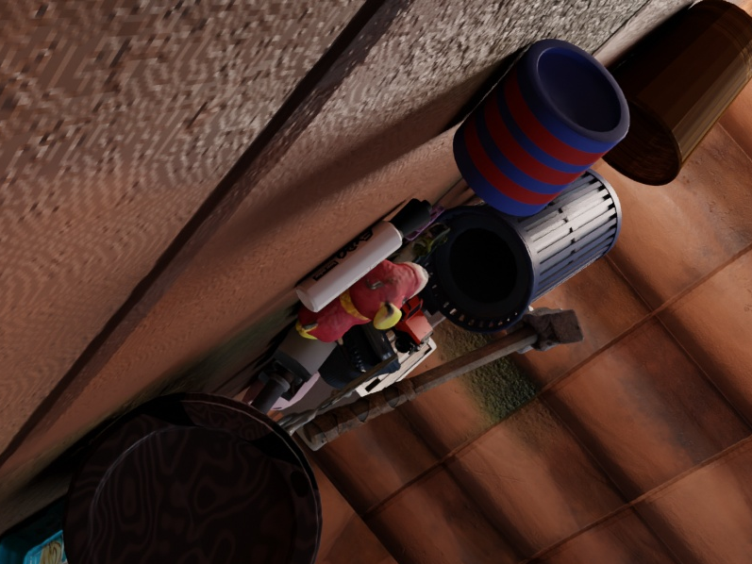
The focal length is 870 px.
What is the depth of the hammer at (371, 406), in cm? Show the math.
Edge pixels: (296, 433), (576, 318)
Real span parallel to the image plane: about 32.5 cm
Apparent span = sqrt((576 - 296)^2 + (433 - 318)^2) = 303 px
Depth = focal length * real span / apparent span = 870 * 32.5 / 303 = 93.3 cm
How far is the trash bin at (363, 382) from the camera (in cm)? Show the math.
Edge pixels: (280, 420), (436, 347)
Real span parallel to the image plane: about 23.6 cm
Apparent span = sqrt((436 - 280)^2 + (420 - 347)^2) = 172 px
Depth = focal length * real span / apparent span = 870 * 23.6 / 172 = 119.4 cm
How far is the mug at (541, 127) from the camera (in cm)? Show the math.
Edge pixels: (602, 64), (474, 193)
Real span parallel to the image plane: about 11.2 cm
Apparent span = sqrt((602 - 474)^2 + (193 - 64)^2) = 182 px
Depth = focal length * real span / apparent span = 870 * 11.2 / 182 = 53.5 cm
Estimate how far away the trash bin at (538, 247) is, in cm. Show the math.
Edge pixels: (427, 285), (619, 232)
Real span parallel to the image plane: about 22.9 cm
Apparent span = sqrt((619 - 427)^2 + (285 - 232)^2) = 199 px
Depth = focal length * real span / apparent span = 870 * 22.9 / 199 = 100.1 cm
